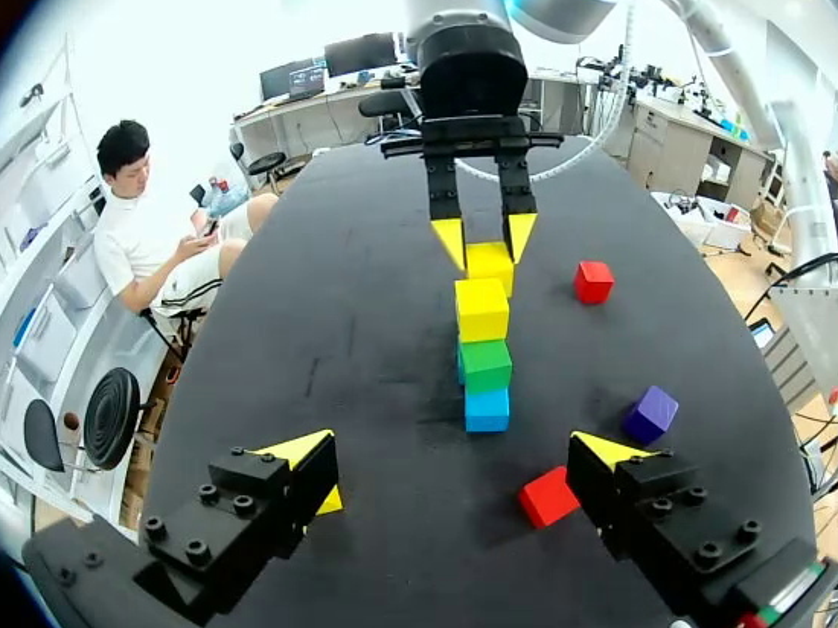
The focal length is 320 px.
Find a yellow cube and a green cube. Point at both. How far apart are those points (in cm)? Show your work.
Yellow cube: at (482, 305), depth ≈ 19.4 cm
Green cube: at (485, 362), depth ≈ 20.1 cm
Offset across the image ≈ 3.5 cm
Depth offset = 20.1 - 19.4 = 0.7 cm
Distance = √(offset across the image² + depth offset²) = √(3.5² + 0.7²) = 3.6 cm
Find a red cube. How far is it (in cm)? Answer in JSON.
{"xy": [593, 281], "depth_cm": 28.8}
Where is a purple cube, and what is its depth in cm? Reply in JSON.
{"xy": [646, 422], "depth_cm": 19.7}
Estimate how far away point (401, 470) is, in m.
0.214
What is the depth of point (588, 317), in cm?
29.7
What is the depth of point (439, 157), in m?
0.211
